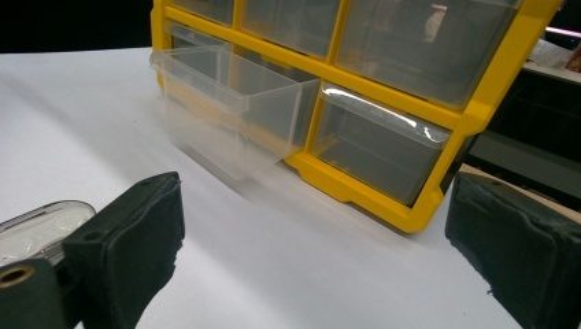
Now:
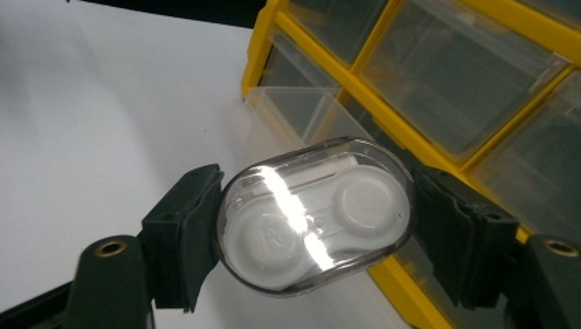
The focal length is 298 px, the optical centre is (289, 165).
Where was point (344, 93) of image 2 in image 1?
[237, 47]
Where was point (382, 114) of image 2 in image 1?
[266, 49]
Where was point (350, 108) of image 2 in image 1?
[244, 58]
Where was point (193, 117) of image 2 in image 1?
[121, 114]
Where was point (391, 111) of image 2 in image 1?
[271, 44]
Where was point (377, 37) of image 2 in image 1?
out of view
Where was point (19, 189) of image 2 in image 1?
out of view
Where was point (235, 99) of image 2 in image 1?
[157, 96]
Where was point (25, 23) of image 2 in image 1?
out of view
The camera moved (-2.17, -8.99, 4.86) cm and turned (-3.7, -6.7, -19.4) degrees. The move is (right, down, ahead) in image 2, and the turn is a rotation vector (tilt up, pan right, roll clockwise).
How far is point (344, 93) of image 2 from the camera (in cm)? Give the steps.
In image 1: (237, 47)
Lens distortion: small
With the camera's turn undone = (237, 47) rotated by (3.7, 6.7, 19.4) degrees = (317, 20)
Disparity in y = 20 − 93 = -73 px
Pixels from centre = 20 − 165 = -145 px
Depth = (focal length × move down − pixels from centre × move ahead) ÷ disparity = (298 × (-8.99) − (-145) × 4.86) ÷ (-73) = (-2679.02 − (-704.7)) ÷ (-73) = -1974.32 ÷ (-73) = 27.0 cm
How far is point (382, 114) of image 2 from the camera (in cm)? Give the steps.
In image 1: (266, 49)
Lens distortion: small
With the camera's turn undone = (266, 49) rotated by (3.7, 6.7, 19.4) degrees = (345, 31)
Disparity in y = 31 − 114 = -83 px
Pixels from centre = 31 − 165 = -134 px
Depth = (focal length × move down − pixels from centre × move ahead) ÷ disparity = (298 × (-8.99) − (-134) × 4.86) ÷ (-83) = (-2679.02 − (-651.24)) ÷ (-83) = -2027.78 ÷ (-83) = 24.4 cm
